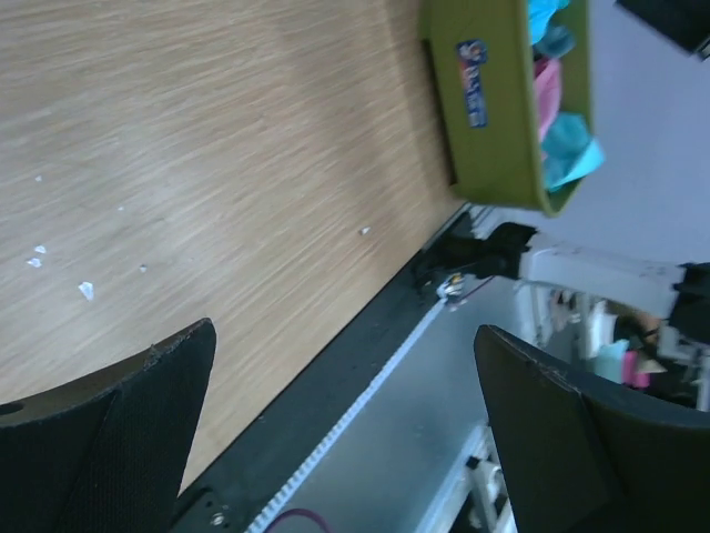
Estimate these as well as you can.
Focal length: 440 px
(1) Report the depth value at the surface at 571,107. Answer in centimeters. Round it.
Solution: Around 79cm.
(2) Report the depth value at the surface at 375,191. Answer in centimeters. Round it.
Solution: Around 61cm.
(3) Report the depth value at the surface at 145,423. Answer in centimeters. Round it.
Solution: Around 10cm.
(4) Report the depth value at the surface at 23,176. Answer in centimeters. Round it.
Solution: Around 31cm.
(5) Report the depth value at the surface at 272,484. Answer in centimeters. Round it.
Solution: Around 51cm.
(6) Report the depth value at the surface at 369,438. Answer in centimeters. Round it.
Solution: Around 65cm.
